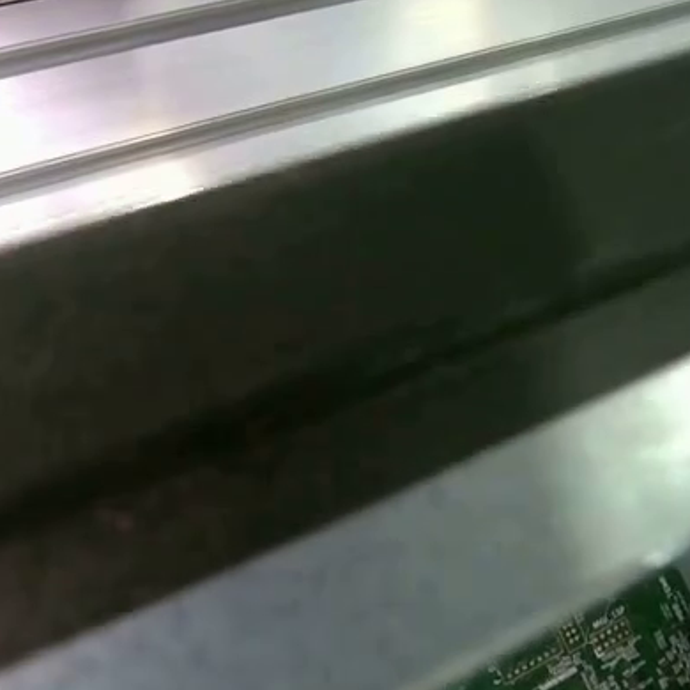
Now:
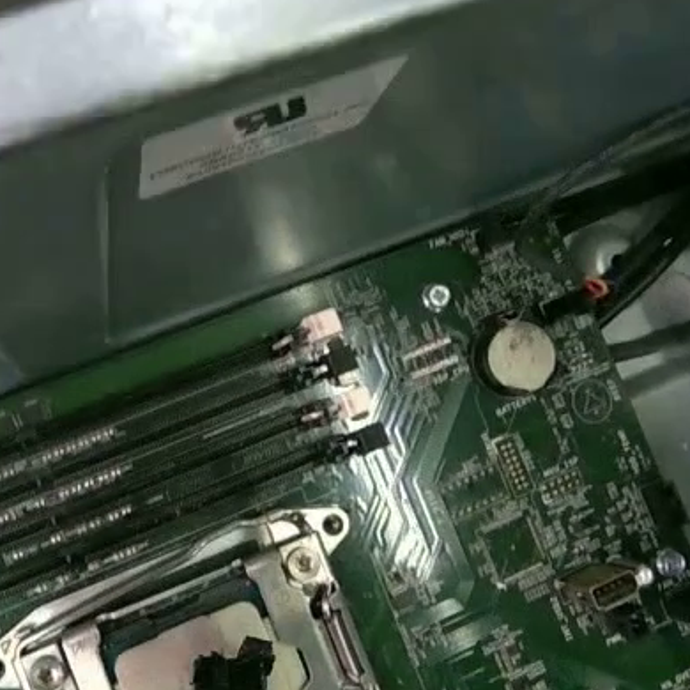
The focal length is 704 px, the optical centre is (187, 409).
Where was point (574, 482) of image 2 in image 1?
[623, 632]
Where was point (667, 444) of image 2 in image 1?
out of view
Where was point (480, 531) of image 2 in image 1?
out of view
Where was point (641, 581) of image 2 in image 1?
out of view
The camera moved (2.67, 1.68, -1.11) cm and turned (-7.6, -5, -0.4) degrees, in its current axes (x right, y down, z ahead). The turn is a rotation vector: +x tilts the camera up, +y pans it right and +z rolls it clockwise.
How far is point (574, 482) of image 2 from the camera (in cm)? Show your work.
Same point in image 1: (623, 632)
Lens distortion: small
Corrected for the turn = (623, 632) rotated by (7.6, 5, 0.4) degrees = (695, 546)
Shift in x = 695 - 574 = 121 px
Pixels from centre = 695 - 187 = 508 px
Depth = (focal length * move right - pixels from centre * move ahead) / shift = (704 * 2.67 - 508 * (-1.11)) / 121 = (1879.68 - (-563.88)) / 121 = 2443.56 / 121 = 20.2 cm
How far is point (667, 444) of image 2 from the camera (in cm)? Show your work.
Same point in image 1: out of view, so can't triangulate
Depth ~ 21.8 cm
